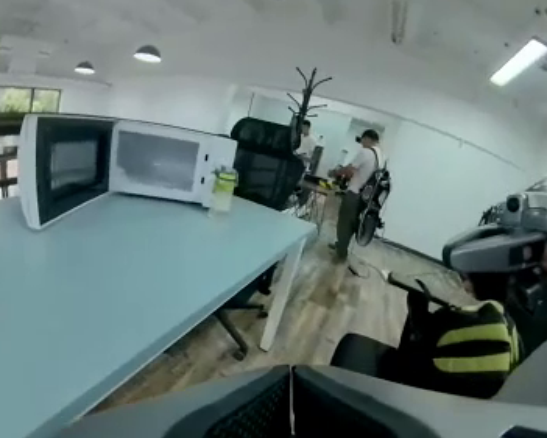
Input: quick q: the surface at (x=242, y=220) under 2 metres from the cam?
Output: Yep.
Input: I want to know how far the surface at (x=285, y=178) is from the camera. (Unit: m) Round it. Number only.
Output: 1.2
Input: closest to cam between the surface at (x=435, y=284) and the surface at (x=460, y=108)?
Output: surface at (x=435, y=284)
